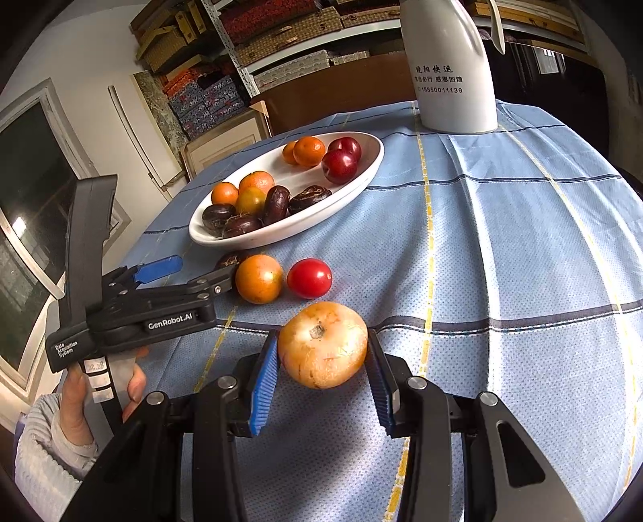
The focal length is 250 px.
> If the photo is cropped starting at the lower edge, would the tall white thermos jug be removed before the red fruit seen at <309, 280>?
No
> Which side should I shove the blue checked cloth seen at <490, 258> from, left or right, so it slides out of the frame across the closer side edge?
Left
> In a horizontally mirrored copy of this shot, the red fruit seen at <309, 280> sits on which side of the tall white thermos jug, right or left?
Right
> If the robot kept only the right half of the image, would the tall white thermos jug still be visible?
Yes
